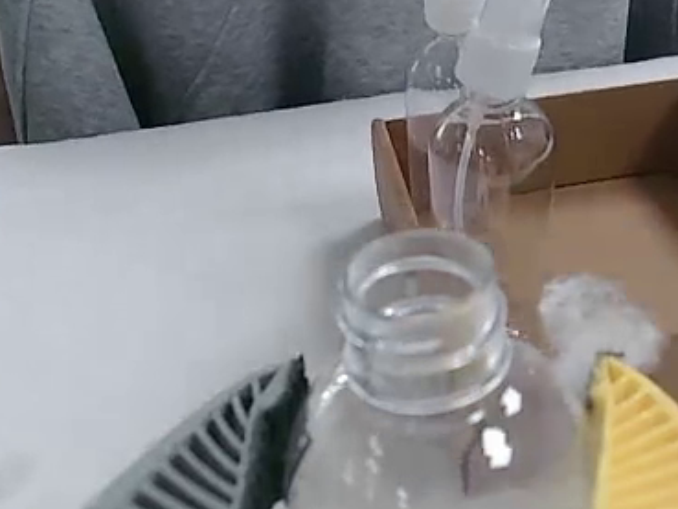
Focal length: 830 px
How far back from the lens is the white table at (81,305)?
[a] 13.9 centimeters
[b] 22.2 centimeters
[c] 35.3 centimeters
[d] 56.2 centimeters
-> [c]
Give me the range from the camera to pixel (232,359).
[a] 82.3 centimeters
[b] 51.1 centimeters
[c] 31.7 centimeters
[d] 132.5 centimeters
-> [c]
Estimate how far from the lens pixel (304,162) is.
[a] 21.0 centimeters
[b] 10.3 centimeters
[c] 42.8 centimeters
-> [c]
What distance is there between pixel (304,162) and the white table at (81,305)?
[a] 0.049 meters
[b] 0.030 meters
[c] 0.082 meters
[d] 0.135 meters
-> [d]
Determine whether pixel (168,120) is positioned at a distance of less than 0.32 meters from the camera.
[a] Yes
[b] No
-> [b]
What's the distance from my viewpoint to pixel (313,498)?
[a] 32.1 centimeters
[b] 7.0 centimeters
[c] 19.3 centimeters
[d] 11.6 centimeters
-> [d]
